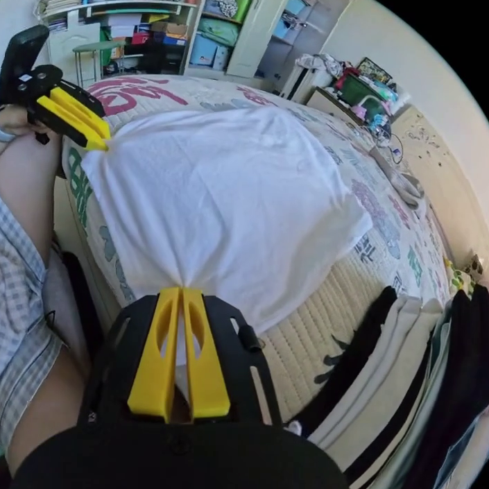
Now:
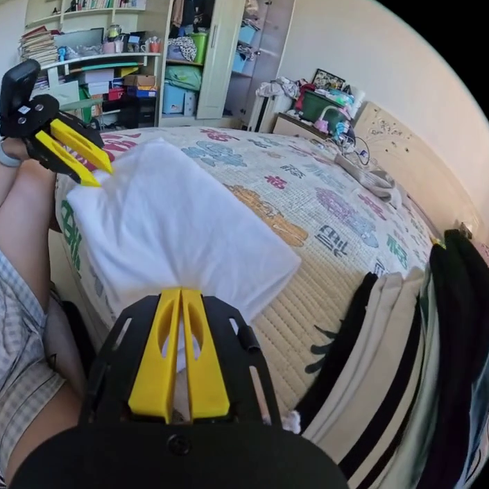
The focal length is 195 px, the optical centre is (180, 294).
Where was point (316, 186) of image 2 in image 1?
[352, 177]
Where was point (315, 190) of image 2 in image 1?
[351, 181]
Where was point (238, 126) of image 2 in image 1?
[270, 90]
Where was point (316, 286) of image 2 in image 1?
[340, 292]
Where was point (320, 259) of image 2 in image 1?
[347, 261]
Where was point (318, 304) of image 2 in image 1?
[338, 312]
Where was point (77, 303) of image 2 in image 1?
[78, 255]
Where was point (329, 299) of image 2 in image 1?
[348, 307]
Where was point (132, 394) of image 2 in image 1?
on the gripper
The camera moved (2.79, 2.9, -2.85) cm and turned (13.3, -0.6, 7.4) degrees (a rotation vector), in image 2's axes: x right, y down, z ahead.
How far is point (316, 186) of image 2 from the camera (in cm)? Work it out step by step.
Same point in image 1: (352, 177)
Lens distortion: too large to triangulate
Depth ≈ 40.7 cm
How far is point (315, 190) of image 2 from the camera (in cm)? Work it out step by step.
Same point in image 1: (351, 181)
Lens distortion: too large to triangulate
Depth ≈ 38.8 cm
